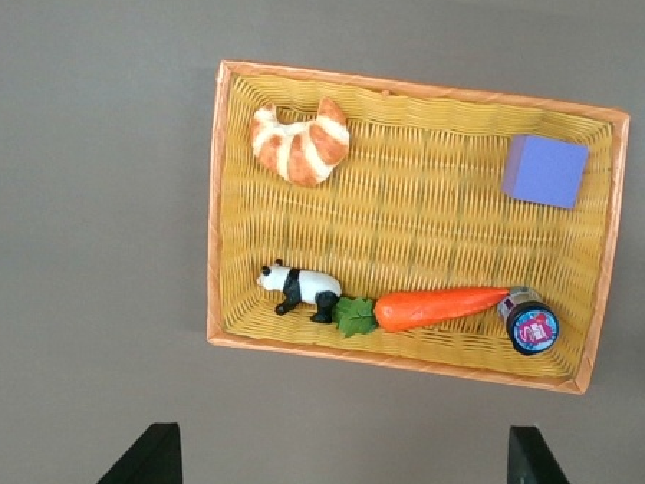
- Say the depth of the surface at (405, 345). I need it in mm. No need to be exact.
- Looks like 582 millimeters.
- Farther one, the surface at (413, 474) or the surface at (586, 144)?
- Probably the surface at (413, 474).
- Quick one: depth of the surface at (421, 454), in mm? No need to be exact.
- That's 637 millimeters.
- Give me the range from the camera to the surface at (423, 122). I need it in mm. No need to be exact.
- 568 millimeters from the camera.
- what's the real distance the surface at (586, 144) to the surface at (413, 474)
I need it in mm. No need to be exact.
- It comes to 418 millimeters.
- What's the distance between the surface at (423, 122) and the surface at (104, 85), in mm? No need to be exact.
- 345 millimeters
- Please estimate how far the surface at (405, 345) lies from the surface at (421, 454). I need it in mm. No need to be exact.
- The distance is about 152 millimeters.
